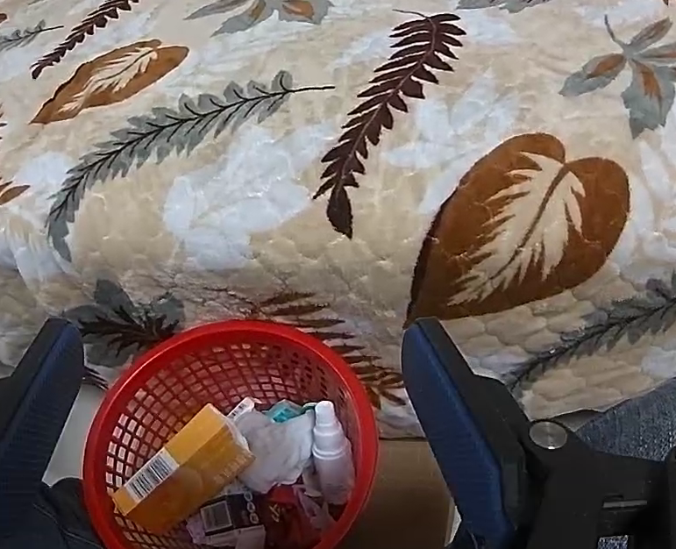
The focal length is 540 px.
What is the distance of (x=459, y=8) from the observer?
44.0cm

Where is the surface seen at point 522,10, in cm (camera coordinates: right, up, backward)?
(17.2, 22.2, -41.6)

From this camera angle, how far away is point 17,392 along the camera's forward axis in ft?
0.287

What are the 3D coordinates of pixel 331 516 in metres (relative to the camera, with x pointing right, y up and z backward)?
(0.002, -0.199, -0.412)

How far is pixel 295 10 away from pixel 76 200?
28.1 cm

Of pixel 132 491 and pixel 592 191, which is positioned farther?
pixel 132 491

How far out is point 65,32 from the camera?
0.532 m

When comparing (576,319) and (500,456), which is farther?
(576,319)

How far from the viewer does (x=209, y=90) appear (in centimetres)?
40.4

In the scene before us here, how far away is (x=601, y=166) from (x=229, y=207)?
0.245 m

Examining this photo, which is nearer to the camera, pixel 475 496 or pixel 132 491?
pixel 475 496

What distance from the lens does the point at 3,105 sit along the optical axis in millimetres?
446

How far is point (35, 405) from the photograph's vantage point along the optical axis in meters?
0.089

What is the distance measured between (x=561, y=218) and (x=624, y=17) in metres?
0.237

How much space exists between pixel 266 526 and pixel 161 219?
259mm

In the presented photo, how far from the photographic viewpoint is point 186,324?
0.411 meters

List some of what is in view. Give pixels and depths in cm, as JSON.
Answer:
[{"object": "red basket", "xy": [160, 390], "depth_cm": 41.7}]

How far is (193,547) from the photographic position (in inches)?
15.45
